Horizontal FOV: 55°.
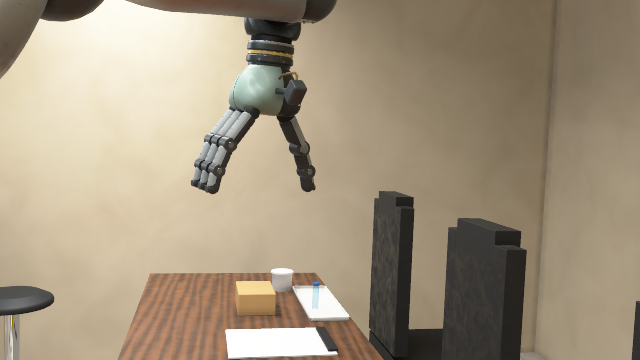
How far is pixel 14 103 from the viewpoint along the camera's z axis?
3.555 m

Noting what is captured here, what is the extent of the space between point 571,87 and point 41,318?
11.837 ft

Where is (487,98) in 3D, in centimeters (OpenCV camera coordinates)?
(112.3, -54.6, 409.5)

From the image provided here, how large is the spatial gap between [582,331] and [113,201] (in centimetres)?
298.4

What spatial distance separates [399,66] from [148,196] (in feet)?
5.871

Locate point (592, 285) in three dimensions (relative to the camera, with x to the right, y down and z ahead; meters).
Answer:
(1.645, 0.637, 3.689)

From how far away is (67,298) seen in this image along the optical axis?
145.48 inches

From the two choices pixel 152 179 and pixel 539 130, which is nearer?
pixel 152 179

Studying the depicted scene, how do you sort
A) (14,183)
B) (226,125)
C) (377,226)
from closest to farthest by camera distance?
(226,125) → (377,226) → (14,183)

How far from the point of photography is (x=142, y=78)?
3676 mm

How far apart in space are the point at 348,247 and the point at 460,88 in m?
1.288

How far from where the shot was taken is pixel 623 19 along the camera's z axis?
347.0 centimetres

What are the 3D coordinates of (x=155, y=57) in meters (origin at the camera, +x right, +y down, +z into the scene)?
(-0.991, -0.738, 3.680)

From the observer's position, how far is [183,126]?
147.34 inches

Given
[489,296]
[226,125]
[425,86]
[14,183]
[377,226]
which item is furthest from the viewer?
[425,86]

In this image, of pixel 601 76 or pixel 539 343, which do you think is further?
pixel 539 343

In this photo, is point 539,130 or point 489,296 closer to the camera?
point 489,296

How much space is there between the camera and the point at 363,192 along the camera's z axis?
156.96 inches

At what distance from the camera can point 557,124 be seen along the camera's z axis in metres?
4.094

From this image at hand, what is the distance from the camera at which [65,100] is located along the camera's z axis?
3605mm

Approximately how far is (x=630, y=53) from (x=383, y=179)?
1606 millimetres

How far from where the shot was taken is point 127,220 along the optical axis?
3.724m

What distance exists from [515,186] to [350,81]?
4.446 feet
